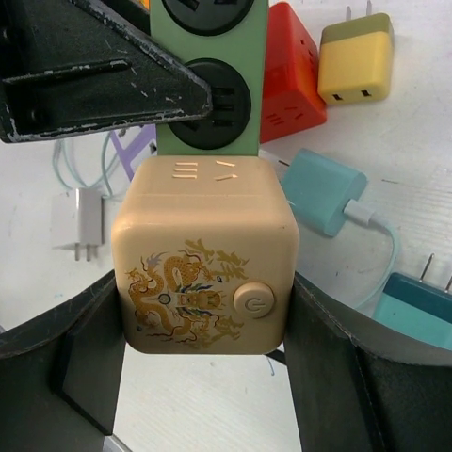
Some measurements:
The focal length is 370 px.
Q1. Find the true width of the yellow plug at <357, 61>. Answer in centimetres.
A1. 4.3 cm

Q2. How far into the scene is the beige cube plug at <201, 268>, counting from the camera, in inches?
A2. 4.2 in

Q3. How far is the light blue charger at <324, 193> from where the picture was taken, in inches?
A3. 8.8 in

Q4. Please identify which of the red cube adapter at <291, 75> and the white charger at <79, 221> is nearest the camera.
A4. the red cube adapter

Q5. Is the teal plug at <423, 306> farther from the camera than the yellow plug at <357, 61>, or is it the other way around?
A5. the yellow plug

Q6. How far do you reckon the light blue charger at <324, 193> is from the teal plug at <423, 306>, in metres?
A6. 0.081 m

